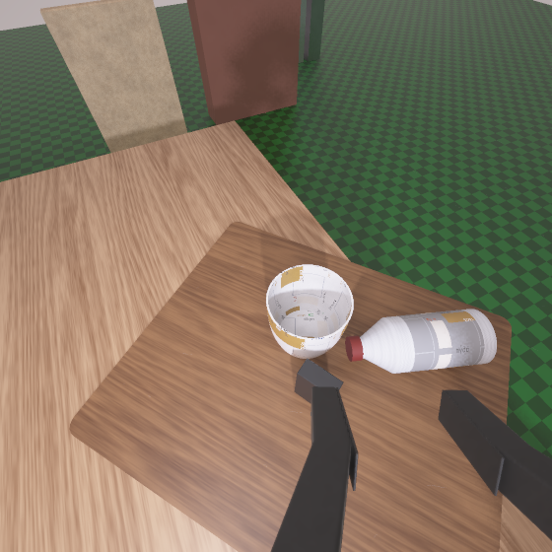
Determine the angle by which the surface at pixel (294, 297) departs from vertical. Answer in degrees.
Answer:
Approximately 11 deg.
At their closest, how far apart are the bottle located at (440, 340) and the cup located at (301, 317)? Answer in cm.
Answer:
Approximately 0.8 cm.
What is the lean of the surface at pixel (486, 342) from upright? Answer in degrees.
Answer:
Approximately 55 deg.
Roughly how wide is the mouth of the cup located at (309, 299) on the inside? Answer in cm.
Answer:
Approximately 9.4 cm.
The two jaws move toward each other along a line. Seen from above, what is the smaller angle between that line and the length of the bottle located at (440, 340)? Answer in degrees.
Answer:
Approximately 7 deg.
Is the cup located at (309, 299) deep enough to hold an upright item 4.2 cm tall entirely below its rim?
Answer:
Yes.
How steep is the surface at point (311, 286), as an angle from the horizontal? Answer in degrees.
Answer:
Approximately 84 deg.
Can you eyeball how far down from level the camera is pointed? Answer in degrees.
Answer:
Approximately 55 deg.
